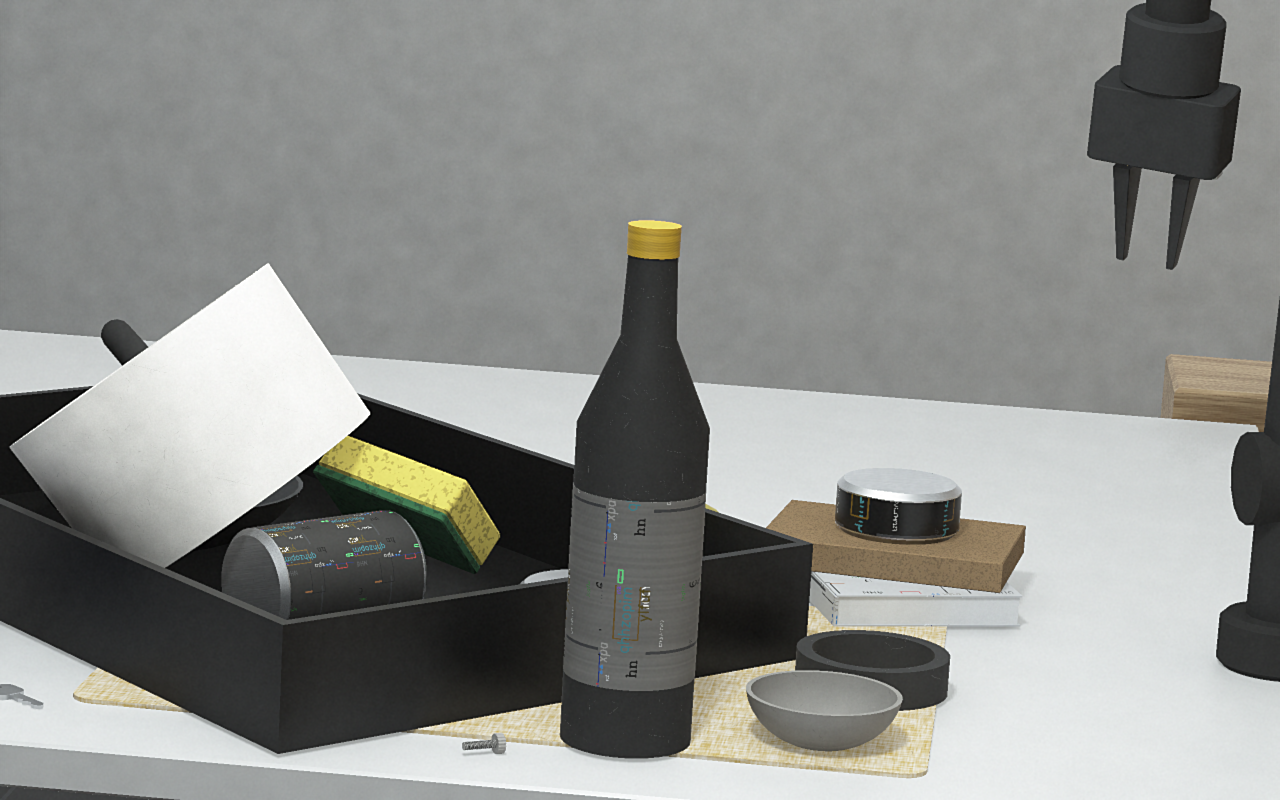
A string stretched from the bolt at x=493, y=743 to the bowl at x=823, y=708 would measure 0.21 m.
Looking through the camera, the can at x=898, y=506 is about 2.31 m away.
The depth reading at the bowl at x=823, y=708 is 2.05 m.
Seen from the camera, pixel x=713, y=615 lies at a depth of 2.13 m.
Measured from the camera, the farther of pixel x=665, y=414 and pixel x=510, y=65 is pixel x=510, y=65.
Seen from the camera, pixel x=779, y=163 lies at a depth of 5.54 m.
